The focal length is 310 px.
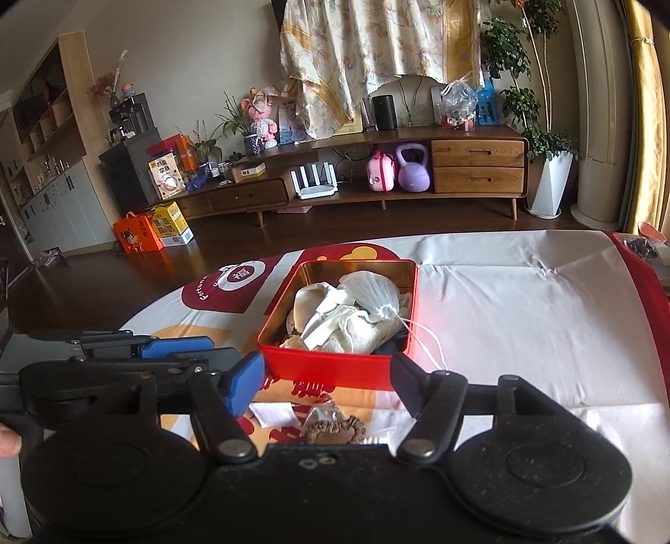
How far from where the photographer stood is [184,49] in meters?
1.53

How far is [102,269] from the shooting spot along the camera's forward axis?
2176 millimetres

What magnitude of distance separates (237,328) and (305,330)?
0.16 metres

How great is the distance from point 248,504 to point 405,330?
33.8 cm

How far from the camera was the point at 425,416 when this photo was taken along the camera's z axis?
6.9 centimetres

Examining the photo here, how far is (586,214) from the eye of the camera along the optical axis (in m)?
1.28

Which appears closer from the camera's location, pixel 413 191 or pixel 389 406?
pixel 389 406

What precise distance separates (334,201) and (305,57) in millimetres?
867

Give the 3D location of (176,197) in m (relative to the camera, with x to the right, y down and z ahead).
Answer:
(-1.067, -0.615, 1.940)

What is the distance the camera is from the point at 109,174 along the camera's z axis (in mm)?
1952

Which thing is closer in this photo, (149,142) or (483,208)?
(483,208)

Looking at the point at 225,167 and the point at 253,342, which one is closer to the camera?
the point at 253,342

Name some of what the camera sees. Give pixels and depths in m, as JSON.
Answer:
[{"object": "brown scrunchie", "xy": [335, 430], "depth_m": 0.283}, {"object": "white paper slip", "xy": [272, 414], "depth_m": 0.306}, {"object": "small plastic packet", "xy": [322, 412], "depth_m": 0.292}, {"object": "wooden TV cabinet", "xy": [377, 179], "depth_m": 1.576}, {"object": "white drawstring pouch", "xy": [372, 293], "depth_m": 0.369}, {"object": "red tin box", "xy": [326, 368], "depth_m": 0.337}]

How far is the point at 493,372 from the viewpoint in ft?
1.05

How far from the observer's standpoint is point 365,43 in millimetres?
1263

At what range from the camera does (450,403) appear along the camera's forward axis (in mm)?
74

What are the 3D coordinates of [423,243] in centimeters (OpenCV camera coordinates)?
(17.8, -7.9, 56.5)

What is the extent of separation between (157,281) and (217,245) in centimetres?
46.0
